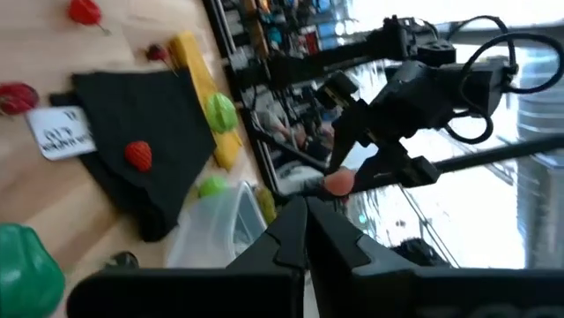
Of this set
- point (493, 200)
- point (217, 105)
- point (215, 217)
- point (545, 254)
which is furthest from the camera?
point (493, 200)

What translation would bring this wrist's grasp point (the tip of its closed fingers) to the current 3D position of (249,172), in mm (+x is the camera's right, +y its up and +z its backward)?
(-94, -8, -593)

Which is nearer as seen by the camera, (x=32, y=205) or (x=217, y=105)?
(x=32, y=205)

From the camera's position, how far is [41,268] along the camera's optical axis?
0.470 feet

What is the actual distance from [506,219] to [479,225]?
0.800 feet

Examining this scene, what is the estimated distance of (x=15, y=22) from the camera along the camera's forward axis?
201 millimetres

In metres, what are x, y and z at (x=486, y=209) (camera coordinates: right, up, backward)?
(1.983, -0.472, -2.772)

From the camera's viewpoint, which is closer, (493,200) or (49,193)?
(49,193)

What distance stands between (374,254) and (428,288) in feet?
0.092

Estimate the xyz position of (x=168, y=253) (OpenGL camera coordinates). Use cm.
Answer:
(-12.2, -9.7, -30.0)

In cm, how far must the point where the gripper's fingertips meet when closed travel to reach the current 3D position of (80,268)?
19.4

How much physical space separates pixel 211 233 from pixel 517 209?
116.56 inches

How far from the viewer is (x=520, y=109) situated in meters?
1.970

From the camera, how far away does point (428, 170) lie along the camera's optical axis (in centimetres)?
34.6

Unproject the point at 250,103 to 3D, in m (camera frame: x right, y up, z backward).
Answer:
(-0.087, 0.150, -0.746)

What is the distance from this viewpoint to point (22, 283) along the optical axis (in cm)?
13.3

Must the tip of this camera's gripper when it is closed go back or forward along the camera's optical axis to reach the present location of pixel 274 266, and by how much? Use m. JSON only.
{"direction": "back", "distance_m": 0.052}

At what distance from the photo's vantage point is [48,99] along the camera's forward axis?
211mm

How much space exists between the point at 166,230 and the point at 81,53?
0.584ft

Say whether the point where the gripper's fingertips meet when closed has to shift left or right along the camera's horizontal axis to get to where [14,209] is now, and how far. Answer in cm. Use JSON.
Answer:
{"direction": "left", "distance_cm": 17.4}

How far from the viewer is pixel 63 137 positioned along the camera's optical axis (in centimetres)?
21.2

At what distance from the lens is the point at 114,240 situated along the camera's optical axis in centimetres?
24.0

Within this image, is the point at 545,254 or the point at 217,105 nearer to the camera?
the point at 217,105

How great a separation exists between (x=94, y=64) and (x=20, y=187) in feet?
0.459

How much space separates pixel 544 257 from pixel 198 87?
289.0 centimetres

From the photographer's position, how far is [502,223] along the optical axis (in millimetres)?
2650

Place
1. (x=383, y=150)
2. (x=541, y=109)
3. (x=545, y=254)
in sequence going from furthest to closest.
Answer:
(x=545, y=254) > (x=541, y=109) > (x=383, y=150)
